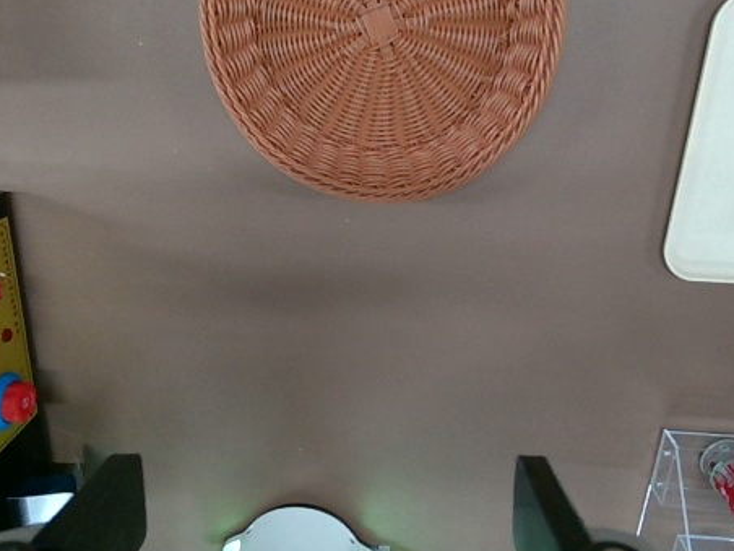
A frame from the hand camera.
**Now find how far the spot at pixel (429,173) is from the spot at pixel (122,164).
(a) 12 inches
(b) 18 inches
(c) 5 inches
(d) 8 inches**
a

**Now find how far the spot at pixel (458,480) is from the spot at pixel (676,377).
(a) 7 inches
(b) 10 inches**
b

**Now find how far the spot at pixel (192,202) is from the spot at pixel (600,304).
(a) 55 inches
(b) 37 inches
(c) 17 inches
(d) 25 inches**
c

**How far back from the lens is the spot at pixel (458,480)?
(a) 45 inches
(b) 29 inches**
b

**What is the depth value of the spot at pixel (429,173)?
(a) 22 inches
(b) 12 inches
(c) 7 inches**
a

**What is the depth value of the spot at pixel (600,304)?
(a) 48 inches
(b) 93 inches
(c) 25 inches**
c

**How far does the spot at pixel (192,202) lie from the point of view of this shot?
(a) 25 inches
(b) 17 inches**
a

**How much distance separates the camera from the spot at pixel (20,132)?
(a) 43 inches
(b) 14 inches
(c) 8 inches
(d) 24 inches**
d

